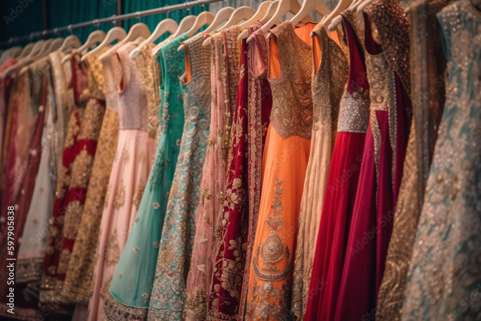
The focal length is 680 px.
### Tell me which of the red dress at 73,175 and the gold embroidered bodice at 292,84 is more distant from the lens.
the red dress

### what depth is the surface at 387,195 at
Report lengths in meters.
2.17 m

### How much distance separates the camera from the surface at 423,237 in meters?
2.03 m

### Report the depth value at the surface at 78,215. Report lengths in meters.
3.13 m

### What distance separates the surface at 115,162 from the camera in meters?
2.99 m

